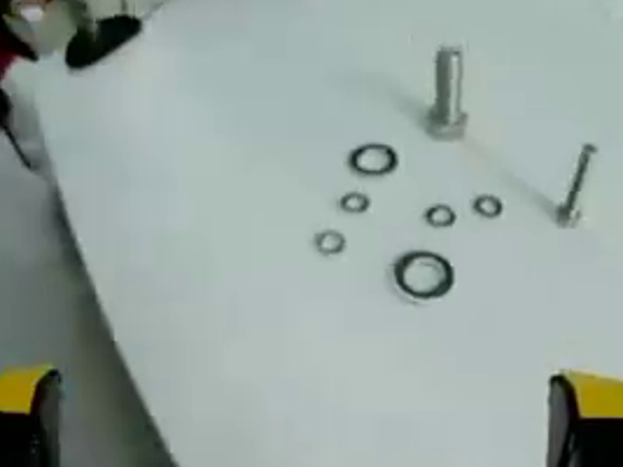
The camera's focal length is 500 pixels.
- Along the viewing direction, how far away is pixel (127, 260), in cm?
- roughly 28.4 centimetres
- how much behind pixel (325, 344) is pixel (533, 176)
Use cm.
- roughly 4.5 centimetres
- Which is nearer to the camera, would you say: pixel (563, 400) or pixel (103, 309)?
- pixel (563, 400)
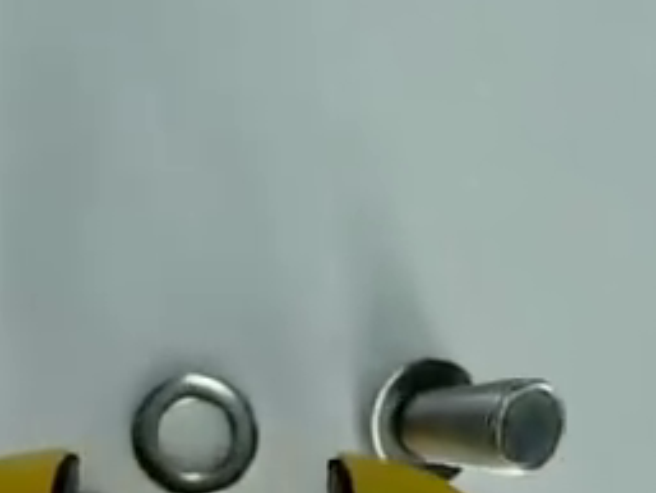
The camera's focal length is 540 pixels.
- Along the viewing direction, how far away is pixel (26, 83), in cm?
- roughly 16.4 centimetres
- how much behind pixel (31, 269) is pixel (338, 226)
Use cm.
- roughly 2.5 centimetres
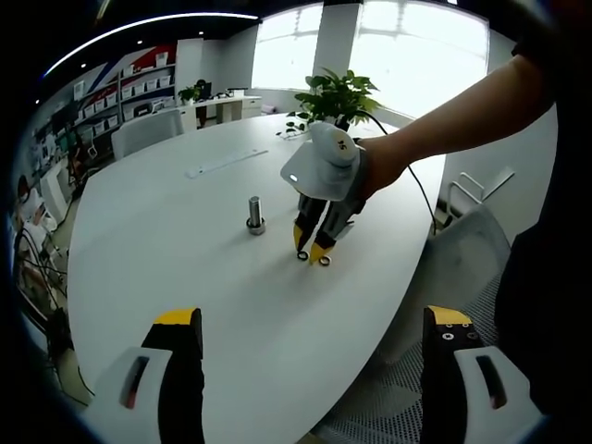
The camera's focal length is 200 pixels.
- Along the viewing direction, how far away is pixel (368, 285), in cm?
- roughly 27.8 centimetres
